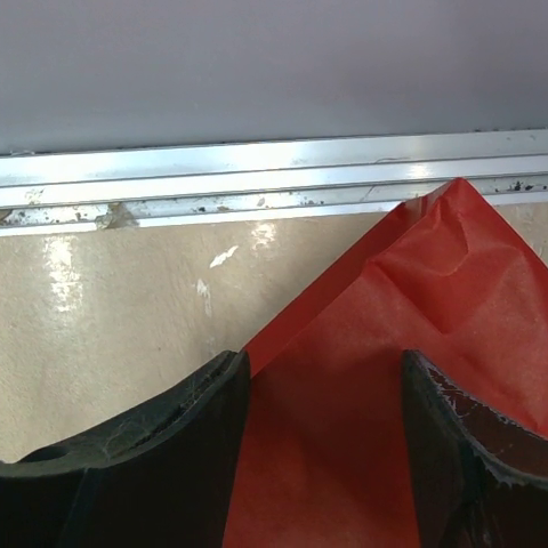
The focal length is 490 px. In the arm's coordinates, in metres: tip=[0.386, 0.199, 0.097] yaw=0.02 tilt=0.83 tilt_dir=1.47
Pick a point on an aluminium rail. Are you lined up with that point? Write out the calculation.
Aluminium rail: at (313, 171)
Where the gripper would land if lowered vertically: (321, 353)
Offset right in the image ≈ 0.004 m
Offset up in the image ≈ 0.077 m
Image right, in the arm's axes = (cos(yaw), sin(yaw)) = (cos(0.02), sin(0.02)) = (1.000, 0.020)
Image up, in the arm's axes = (-sin(yaw), cos(yaw)) = (-0.020, 1.000)
Move = offset right × image right + offset up × image up = 0.004 × (1.000, 0.020) + 0.077 × (-0.020, 1.000) = (0.002, 0.077) m
Target = tip + move = (0.386, 0.199) + (0.002, 0.077) = (0.388, 0.276) m
Distance to move = √(0.002² + 0.077²) = 0.077 m
Lined up (within 0.02 m)? 0.077 ≥ 0.02, so no
